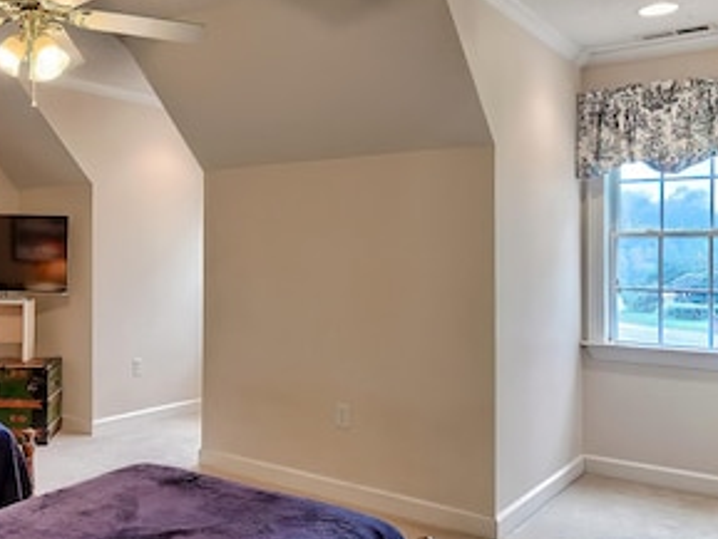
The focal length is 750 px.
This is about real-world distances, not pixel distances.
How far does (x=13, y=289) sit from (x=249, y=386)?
1924 mm

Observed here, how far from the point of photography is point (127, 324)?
5.34 metres

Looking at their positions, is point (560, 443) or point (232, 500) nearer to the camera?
point (232, 500)

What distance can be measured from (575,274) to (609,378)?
64 cm

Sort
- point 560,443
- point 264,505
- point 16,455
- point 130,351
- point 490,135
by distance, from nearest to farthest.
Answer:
point 264,505 < point 16,455 < point 490,135 < point 560,443 < point 130,351

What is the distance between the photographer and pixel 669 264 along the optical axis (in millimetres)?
4647

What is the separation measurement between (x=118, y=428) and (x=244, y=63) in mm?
2899

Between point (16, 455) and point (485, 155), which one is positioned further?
point (485, 155)

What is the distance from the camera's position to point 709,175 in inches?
179

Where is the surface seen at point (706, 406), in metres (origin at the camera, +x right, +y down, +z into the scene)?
(1.81, 0.74, 4.54)

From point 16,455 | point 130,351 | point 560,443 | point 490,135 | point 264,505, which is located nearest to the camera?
point 264,505

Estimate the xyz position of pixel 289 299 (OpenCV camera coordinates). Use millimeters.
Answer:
(-409, 168, 4196)

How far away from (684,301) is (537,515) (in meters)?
1.49

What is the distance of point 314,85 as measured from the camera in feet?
12.0

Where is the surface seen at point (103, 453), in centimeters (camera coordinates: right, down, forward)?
(-165, 119, 460)

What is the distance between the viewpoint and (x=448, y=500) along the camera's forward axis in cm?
377

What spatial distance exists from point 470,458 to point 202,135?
222 centimetres

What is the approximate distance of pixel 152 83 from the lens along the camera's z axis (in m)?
4.00

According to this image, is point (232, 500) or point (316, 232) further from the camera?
point (316, 232)

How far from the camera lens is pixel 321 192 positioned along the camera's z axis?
409cm

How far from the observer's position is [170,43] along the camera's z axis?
369cm

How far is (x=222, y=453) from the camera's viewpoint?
14.6 feet

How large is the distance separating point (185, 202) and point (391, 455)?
9.36ft
